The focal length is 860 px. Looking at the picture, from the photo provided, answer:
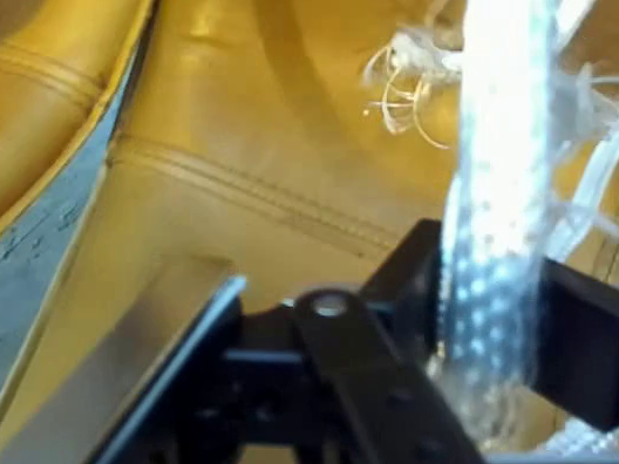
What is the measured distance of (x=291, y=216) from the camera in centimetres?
35.4

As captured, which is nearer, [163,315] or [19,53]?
[163,315]

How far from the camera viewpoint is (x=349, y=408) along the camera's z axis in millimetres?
99

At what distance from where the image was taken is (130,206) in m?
0.339

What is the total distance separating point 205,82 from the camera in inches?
13.78

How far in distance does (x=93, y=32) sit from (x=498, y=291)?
0.243 m

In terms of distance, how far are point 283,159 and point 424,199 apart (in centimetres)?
6.1

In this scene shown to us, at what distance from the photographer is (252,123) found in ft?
1.158

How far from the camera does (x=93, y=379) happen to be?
0.110 meters

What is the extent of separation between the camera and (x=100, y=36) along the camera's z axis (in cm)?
33.9

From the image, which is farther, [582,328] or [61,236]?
[61,236]

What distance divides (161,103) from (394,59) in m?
0.097

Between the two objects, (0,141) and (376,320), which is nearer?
(376,320)

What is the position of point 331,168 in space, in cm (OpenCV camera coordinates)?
(0.9, -2.7, 35.4)

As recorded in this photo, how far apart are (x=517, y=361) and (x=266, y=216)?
213 mm

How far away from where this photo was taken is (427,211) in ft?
1.172

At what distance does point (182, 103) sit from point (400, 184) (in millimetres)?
96

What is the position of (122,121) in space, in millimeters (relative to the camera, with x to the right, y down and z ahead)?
(-78, -46, 353)

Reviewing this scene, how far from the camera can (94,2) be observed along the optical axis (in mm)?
337

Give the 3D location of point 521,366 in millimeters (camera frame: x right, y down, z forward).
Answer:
(36, 23, 148)

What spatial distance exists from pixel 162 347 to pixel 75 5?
0.256 m
